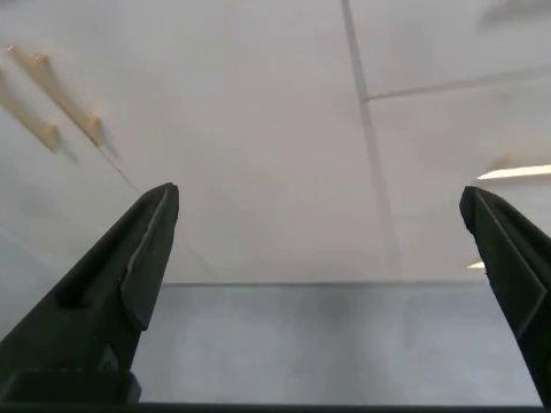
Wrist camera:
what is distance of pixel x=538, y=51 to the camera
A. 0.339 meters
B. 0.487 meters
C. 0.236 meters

A

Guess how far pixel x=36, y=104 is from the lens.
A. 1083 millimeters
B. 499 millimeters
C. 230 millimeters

B

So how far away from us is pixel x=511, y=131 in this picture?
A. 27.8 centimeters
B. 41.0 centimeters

B

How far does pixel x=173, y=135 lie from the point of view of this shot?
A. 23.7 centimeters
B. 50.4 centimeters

B

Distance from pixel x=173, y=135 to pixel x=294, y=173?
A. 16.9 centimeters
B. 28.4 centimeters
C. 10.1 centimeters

A

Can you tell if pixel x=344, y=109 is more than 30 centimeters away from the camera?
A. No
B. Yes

B

